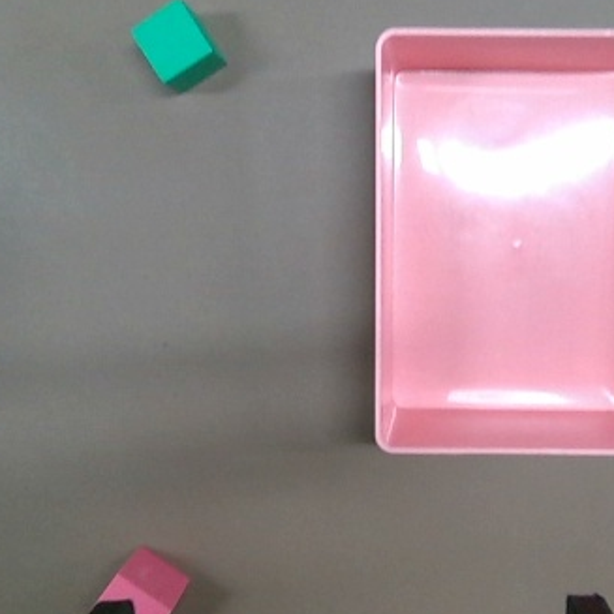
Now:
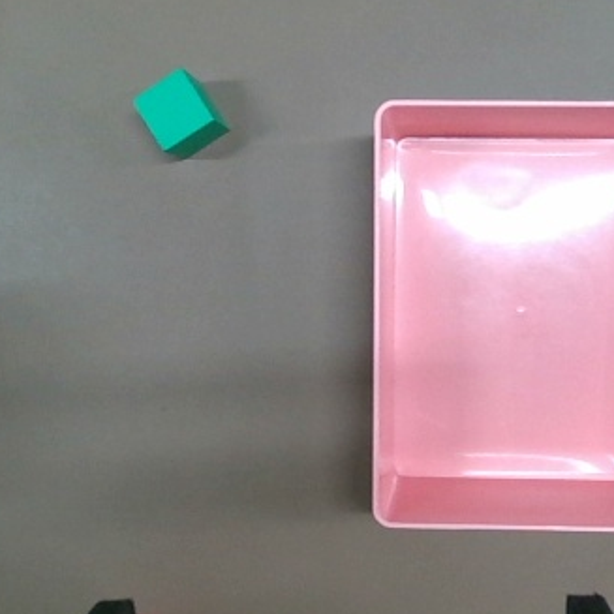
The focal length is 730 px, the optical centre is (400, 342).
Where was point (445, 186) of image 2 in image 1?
[444, 120]
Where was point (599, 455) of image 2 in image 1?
[593, 386]
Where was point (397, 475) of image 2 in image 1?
[396, 406]
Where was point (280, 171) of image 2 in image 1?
[279, 105]
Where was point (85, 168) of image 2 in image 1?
[82, 101]
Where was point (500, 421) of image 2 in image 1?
[497, 353]
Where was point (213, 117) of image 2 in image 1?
[211, 49]
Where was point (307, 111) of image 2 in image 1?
[305, 44]
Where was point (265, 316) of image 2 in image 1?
[265, 251]
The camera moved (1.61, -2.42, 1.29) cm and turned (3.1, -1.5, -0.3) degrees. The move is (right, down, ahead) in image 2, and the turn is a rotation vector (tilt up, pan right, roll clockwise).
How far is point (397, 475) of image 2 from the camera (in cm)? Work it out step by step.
In image 1: (396, 406)
Lens distortion: small
With the camera's turn undone = (396, 406) rotated by (-3.1, 1.5, 0.3) degrees = (415, 446)
Parallax in y = 446 - 475 = -29 px
Pixels from centre = 446 - 342 = 104 px
Depth = (focal length * move down - pixels from centre * move ahead) / parallax = (730 * (-2.42) - 104 * 1.29) / (-29) = (-1766.6 - 134.16) / (-29) = -1900.76 / (-29) = 65.5 cm
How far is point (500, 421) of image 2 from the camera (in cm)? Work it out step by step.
In image 1: (497, 353)
Lens distortion: small
With the camera's turn undone = (497, 353) rotated by (-3.1, 1.5, 0.3) degrees = (517, 393)
Parallax in y = 393 - 421 = -28 px
Pixels from centre = 393 - 342 = 51 px
Depth = (focal length * move down - pixels from centre * move ahead) / parallax = (730 * (-2.42) - 51 * 1.29) / (-28) = (-1766.6 - 65.79) / (-28) = -1832.39 / (-28) = 65.4 cm
